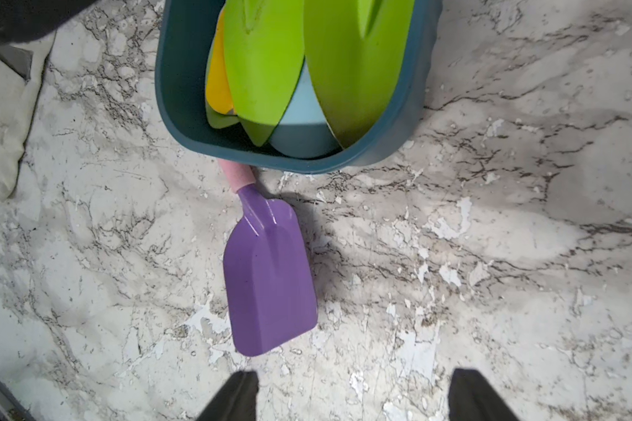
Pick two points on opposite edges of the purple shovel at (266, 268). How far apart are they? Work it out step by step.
Actual size ~ 10.7 cm
Edges: (254, 178), (278, 345)
Size in the image = sqrt((278 - 254)**2 + (345 - 178)**2) = 169 px
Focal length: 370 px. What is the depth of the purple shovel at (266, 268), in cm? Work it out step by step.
Depth = focal length * actual size / size in the image = 370 * 10.7 / 169 = 23.4 cm
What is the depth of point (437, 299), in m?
0.208
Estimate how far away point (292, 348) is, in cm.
24.6
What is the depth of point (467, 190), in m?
0.206
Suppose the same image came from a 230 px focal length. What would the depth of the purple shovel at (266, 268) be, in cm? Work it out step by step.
Depth = focal length * actual size / size in the image = 230 * 10.7 / 169 = 14.6 cm
